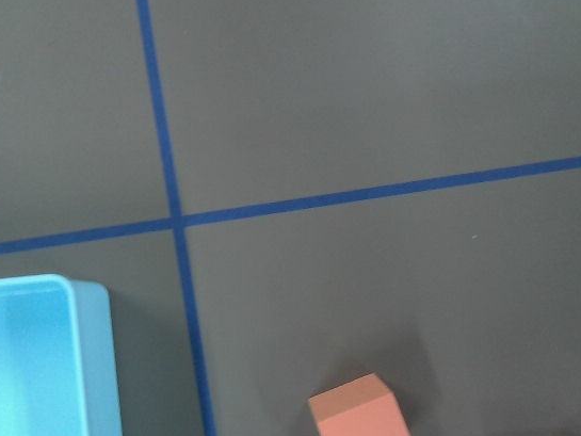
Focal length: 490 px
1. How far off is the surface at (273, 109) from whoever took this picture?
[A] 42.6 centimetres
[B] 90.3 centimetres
A
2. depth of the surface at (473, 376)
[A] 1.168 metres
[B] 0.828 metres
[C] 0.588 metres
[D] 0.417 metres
D
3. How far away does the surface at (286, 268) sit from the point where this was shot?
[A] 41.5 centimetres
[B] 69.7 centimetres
A
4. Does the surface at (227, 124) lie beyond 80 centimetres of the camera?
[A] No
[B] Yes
A
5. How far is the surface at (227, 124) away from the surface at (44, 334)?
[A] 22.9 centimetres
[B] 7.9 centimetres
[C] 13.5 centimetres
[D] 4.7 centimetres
A
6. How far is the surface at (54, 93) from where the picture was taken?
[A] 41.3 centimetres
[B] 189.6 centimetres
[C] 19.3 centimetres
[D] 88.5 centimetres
A
